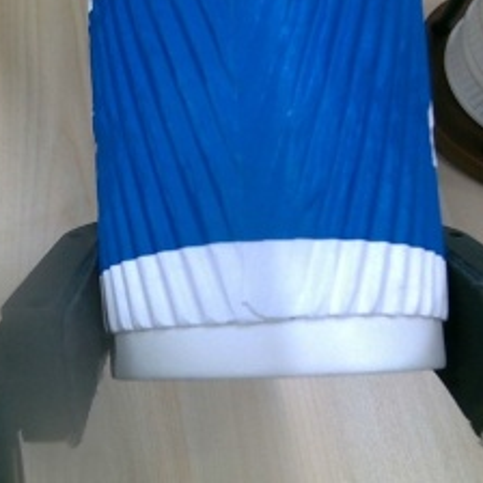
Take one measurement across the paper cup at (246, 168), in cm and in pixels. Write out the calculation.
Actual size ≈ 5.1 cm
Edges: (98, 175), (434, 161)
Size in pixels = √((434 - 98)² + (175 - 161)²) = 336 px
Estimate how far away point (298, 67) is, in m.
0.060
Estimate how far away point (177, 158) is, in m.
0.062
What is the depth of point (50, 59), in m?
0.225
